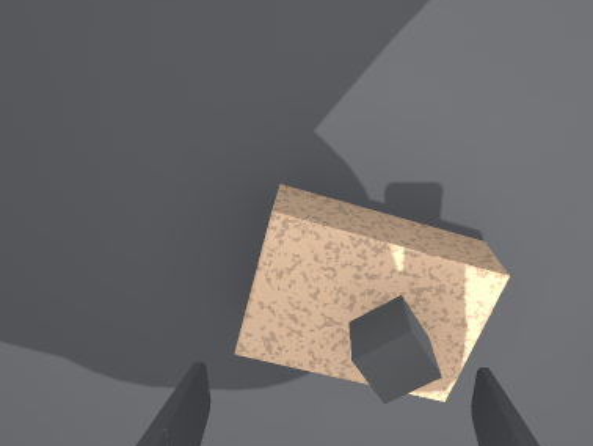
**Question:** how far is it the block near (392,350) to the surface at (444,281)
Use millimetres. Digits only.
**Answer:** 28

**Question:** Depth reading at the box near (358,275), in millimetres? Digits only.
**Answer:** 140

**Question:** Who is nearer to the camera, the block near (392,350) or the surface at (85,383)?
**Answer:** block near (392,350)

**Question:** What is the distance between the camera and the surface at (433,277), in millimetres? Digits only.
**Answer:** 138

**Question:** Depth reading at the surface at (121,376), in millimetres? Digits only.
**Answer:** 194

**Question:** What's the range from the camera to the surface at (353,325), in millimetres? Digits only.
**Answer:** 143

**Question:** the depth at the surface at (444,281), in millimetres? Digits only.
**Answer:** 139

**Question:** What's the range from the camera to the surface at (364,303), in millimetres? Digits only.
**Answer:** 143

